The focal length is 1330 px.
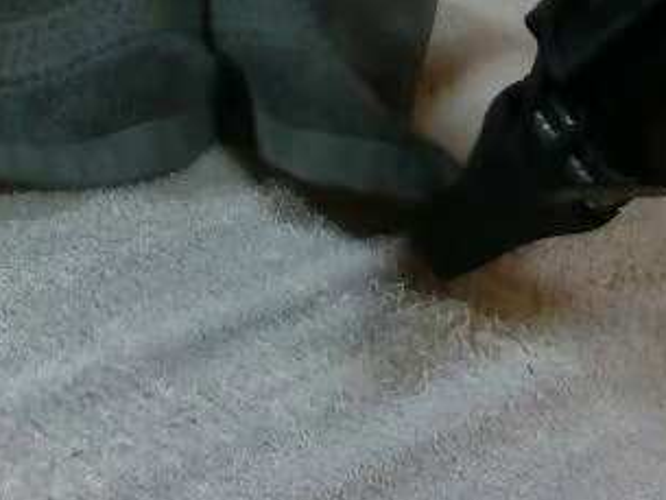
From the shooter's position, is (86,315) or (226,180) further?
(226,180)

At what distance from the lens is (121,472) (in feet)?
1.247

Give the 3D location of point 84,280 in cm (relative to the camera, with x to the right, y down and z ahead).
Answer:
(-8.1, 1.0, 42.8)

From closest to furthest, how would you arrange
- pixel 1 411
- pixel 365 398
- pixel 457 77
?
1. pixel 1 411
2. pixel 365 398
3. pixel 457 77

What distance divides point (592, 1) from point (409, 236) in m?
0.124

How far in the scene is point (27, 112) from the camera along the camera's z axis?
45.0cm

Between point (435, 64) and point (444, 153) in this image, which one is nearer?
point (444, 153)

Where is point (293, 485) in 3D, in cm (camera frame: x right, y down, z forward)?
(-1.2, 7.1, 39.7)

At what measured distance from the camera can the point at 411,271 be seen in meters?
0.480

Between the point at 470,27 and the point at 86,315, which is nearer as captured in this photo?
the point at 86,315

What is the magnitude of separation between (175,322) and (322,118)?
93 mm

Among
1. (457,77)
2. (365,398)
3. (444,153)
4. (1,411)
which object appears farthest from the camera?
(457,77)

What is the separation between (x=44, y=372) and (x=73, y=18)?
0.133 m

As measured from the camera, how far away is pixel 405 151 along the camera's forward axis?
0.473m

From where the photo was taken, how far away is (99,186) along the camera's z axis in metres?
0.460

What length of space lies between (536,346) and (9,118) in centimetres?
19.9

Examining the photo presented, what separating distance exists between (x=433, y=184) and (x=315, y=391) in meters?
0.096

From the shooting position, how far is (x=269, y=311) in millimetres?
444

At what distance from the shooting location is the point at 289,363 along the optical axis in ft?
1.411

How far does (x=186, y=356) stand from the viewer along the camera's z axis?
1.373ft

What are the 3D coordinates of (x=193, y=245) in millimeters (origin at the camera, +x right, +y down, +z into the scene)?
(-48, -2, 454)

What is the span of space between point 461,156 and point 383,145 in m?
0.078

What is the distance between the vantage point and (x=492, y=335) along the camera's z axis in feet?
1.543
